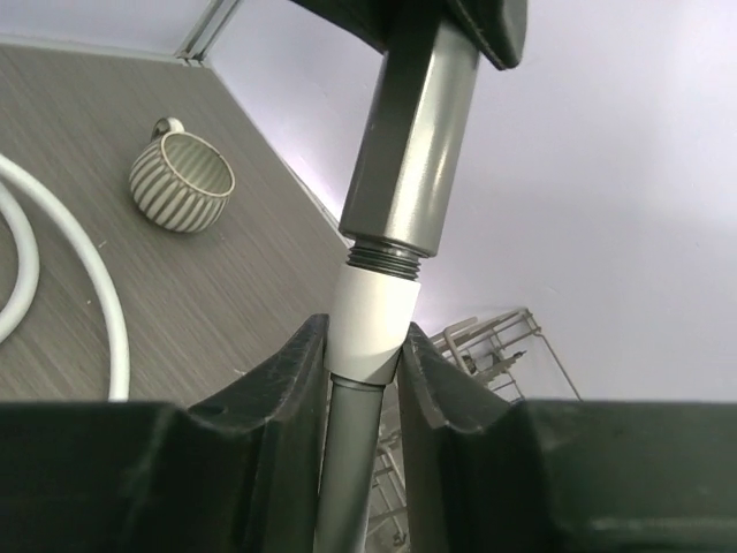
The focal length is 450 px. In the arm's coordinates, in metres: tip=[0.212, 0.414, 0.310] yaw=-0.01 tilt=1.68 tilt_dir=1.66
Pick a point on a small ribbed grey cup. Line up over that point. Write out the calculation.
Small ribbed grey cup: at (182, 181)
Going straight down, the gripper lands at: (64, 546)
Error right in the image: about -0.060 m, ignoring height (the point only appears right of the landing spot because of the viewpoint)
Error up in the image: about 0.289 m
Image right, in the arm's axes = (cos(yaw), sin(yaw)) = (cos(-0.01), sin(-0.01)) = (1.000, -0.010)
Image up, in the arm's axes = (-sin(yaw), cos(yaw)) = (0.010, 1.000)
Move = error right * image right + error up * image up = -0.060 * (1.000, -0.010) + 0.289 * (0.010, 1.000) = (-0.057, 0.290) m
Target = tip + move = (0.212, 0.414) + (-0.057, 0.290) = (0.155, 0.704) m
Length of the move = sqrt((-0.057)^2 + 0.290^2) = 0.296 m
Already lined up (within 0.02 m)? 0.296 >= 0.02, so no
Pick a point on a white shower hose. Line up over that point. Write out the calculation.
White shower hose: at (14, 173)
Going straight down, the gripper lands at: (64, 546)
Error right in the image: about -0.169 m
Error up in the image: about 0.232 m
Image right, in the arm's axes = (cos(yaw), sin(yaw)) = (cos(-0.01), sin(-0.01)) = (1.000, -0.010)
Image up, in the arm's axes = (-sin(yaw), cos(yaw)) = (0.010, 1.000)
Move = error right * image right + error up * image up = -0.169 * (1.000, -0.010) + 0.232 * (0.010, 1.000) = (-0.167, 0.234) m
Target = tip + move = (0.212, 0.414) + (-0.167, 0.234) = (0.045, 0.648) m
Length of the move = sqrt((-0.167)^2 + 0.234^2) = 0.287 m
Already lined up (within 0.02 m)? 0.287 >= 0.02, so no
